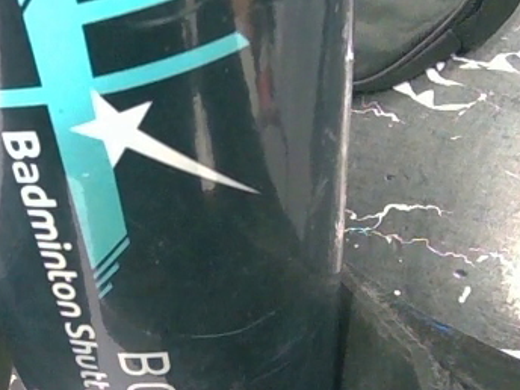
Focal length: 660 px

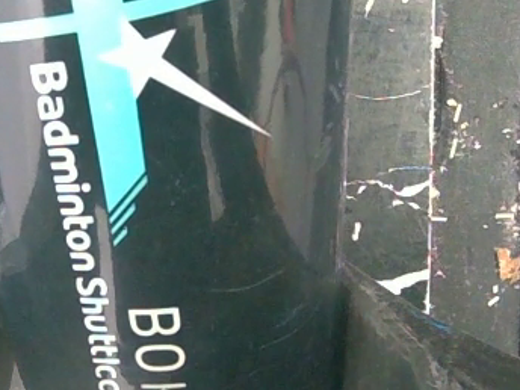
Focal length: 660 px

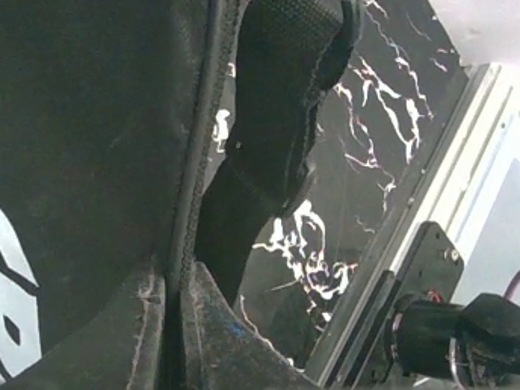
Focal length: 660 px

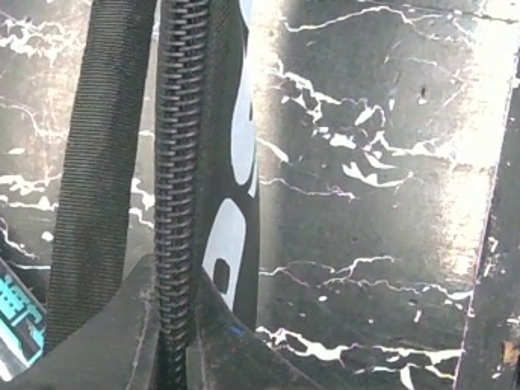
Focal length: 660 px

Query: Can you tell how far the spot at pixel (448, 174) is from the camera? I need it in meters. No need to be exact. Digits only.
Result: 0.39
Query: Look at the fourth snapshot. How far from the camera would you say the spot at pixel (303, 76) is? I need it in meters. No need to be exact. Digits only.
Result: 0.40
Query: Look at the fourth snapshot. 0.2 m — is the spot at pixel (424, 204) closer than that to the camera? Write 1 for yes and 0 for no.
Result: 0
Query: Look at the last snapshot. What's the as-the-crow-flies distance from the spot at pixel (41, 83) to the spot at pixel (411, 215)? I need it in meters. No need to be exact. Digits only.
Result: 0.25
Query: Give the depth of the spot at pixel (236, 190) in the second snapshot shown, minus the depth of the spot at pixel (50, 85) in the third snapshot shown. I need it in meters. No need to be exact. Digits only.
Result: -0.06
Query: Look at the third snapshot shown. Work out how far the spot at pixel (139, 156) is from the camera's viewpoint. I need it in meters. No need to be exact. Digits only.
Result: 0.14
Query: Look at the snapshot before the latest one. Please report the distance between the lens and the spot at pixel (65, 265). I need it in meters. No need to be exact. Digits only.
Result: 0.17
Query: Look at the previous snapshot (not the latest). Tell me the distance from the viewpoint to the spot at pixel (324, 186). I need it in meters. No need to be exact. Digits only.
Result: 0.51
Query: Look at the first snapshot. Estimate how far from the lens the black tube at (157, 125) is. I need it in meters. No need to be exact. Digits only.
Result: 0.08
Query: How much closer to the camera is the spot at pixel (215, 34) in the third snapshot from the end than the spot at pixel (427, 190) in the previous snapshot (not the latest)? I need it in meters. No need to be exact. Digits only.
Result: 0.53
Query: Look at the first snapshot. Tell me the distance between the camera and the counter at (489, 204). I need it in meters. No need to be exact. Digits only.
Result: 0.28
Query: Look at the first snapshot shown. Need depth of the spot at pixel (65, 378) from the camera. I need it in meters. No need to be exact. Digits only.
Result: 0.10
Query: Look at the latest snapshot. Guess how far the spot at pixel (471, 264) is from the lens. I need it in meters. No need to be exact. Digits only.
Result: 0.39
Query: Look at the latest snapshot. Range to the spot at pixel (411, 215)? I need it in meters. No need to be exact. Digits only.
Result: 0.39
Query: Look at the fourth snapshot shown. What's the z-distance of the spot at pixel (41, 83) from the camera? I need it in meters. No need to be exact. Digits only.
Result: 0.41
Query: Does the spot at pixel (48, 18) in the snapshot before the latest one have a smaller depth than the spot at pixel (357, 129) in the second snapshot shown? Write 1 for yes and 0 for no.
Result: 1
